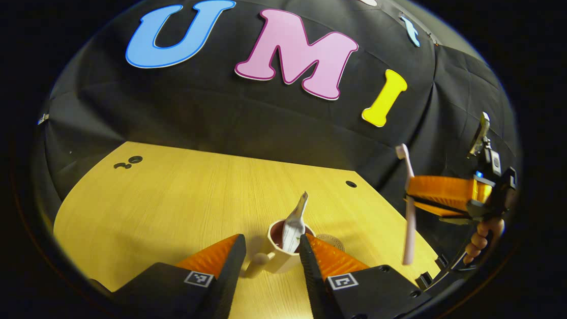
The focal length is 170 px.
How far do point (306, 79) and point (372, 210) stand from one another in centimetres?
55.8

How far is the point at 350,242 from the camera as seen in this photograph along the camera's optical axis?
33.2 cm

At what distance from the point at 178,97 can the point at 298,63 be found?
0.40 metres

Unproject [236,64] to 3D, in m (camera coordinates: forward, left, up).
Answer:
(0.388, 0.132, 0.317)

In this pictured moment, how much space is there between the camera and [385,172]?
83.3 centimetres

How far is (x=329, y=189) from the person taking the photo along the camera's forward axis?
55.8cm

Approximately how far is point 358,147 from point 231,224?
628 millimetres

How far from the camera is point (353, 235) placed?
36.0 centimetres

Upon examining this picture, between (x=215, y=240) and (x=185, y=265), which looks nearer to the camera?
(x=185, y=265)

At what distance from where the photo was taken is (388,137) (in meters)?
0.69

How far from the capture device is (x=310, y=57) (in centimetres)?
41.6

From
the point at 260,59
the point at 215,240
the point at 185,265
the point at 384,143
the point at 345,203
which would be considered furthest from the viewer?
the point at 384,143

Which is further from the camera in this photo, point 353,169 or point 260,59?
point 353,169

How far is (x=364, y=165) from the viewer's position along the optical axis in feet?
2.53

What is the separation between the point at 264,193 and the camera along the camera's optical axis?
0.44 metres

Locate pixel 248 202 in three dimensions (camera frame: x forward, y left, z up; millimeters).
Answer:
(385, 87, -121)

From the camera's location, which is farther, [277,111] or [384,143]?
[384,143]

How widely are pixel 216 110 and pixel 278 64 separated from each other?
9.99 inches

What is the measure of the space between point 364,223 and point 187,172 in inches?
21.88

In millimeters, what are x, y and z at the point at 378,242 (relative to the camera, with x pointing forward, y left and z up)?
(345, -272, -262)

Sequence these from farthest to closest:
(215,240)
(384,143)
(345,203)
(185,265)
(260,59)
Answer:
(384,143), (345,203), (260,59), (215,240), (185,265)

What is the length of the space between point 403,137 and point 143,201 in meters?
1.10

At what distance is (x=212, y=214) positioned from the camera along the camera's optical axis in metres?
0.31
